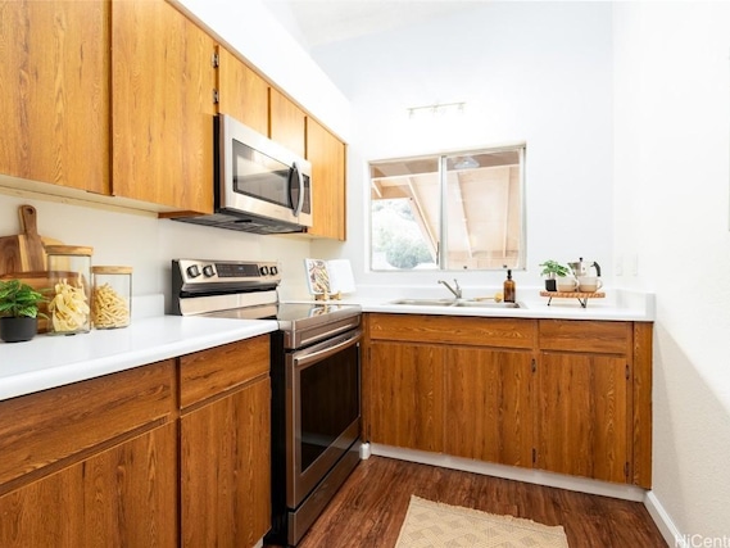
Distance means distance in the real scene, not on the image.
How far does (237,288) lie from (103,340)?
968 mm

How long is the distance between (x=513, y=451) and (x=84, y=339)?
196cm

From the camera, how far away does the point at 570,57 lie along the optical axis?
8.00ft

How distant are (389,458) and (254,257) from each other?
149 cm

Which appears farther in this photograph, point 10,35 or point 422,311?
point 422,311

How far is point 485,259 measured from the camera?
2780 mm

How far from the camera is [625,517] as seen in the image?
5.49 feet

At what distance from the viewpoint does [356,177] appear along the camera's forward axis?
9.71ft

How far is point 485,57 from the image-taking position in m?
2.64

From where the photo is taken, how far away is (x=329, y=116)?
261 cm

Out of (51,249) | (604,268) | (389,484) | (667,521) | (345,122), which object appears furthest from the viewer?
(345,122)

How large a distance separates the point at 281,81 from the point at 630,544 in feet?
8.88

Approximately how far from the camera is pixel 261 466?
141cm

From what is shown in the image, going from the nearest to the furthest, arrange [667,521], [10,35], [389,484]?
[10,35] < [667,521] < [389,484]

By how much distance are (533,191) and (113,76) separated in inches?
92.7

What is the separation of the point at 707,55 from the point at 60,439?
2.15 m

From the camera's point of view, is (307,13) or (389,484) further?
(307,13)

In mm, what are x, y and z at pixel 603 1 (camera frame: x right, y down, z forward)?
(1516, -1726, 2356)

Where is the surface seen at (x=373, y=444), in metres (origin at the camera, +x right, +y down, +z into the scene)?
(0.06, 1.03, 2.27)

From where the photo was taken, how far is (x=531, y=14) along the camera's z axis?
99.6 inches

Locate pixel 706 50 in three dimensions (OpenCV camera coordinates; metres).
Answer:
(1.16, -0.76, 1.26)

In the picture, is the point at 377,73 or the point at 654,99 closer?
the point at 654,99

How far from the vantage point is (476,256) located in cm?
281
